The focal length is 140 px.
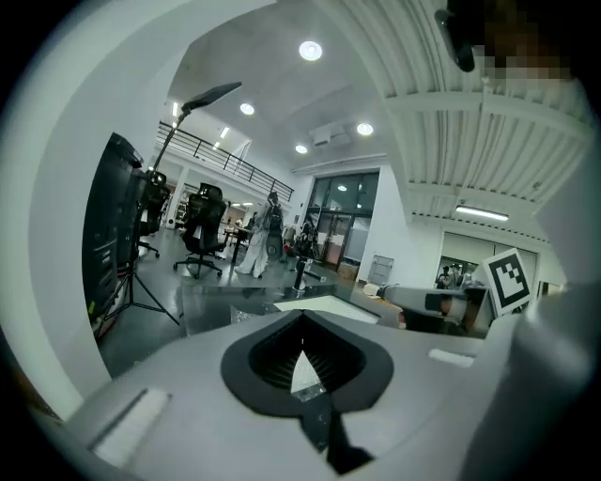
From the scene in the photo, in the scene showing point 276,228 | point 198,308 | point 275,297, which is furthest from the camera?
point 276,228

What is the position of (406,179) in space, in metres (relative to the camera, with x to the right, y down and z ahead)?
(1.830, -1.046, 1.990)

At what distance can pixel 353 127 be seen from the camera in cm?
384.2

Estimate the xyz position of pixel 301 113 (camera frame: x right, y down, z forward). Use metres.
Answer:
(0.071, -4.451, 3.948)

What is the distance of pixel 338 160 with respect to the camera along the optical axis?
519.5 cm

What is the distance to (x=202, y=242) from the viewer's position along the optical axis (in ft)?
4.794

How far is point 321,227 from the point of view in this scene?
19.378 ft

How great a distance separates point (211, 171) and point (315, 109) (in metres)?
4.230

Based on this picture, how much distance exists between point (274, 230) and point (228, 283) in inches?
40.09

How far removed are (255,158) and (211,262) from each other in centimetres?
535.6

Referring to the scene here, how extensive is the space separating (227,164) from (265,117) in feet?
7.829

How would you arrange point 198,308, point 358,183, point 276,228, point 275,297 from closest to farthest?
point 198,308
point 275,297
point 276,228
point 358,183

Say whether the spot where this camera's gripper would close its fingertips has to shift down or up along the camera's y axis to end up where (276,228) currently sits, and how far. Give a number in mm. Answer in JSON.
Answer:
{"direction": "up", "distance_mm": 239}

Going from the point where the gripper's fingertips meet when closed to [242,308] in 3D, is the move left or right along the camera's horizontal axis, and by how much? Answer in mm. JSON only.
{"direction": "left", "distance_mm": 186}

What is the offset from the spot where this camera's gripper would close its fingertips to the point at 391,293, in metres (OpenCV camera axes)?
(0.116, 0.019, 0.056)

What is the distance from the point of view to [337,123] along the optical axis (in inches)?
149.41

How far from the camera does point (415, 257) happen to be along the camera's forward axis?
328.5 centimetres

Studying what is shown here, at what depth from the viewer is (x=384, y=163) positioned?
4.226 meters

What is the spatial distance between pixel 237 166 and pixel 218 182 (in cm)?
99.3

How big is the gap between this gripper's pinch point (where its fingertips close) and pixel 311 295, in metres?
0.618

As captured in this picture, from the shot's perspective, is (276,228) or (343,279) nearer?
(276,228)

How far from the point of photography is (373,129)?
3.470 meters

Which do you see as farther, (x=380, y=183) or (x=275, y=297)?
(x=380, y=183)

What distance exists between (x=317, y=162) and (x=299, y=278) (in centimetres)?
664.0

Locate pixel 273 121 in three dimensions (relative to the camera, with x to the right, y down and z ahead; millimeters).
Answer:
(-1024, -4673, 4540)

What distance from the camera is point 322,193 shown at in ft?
20.371

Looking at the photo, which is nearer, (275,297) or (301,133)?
(275,297)
